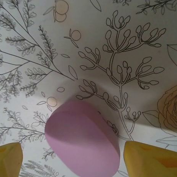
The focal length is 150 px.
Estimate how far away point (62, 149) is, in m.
0.103
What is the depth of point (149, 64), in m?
0.095
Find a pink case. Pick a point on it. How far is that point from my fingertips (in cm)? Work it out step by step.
Where the fingertips would meet: at (73, 148), depth: about 9.3 cm
Pink case: at (81, 139), depth: about 9.6 cm
Forward = object depth - fingertip depth = 9.6 - 9.3 = 0.3 cm
Right of the fingertips: about 0.6 cm
Down from the fingertips: about -0.5 cm
Total distance = sqrt(forward^2 + right^2 + down^2) = sqrt(0.3^2 + 0.6^2 + (-0.5)^2) = 0.8 cm
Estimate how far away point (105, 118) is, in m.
0.115
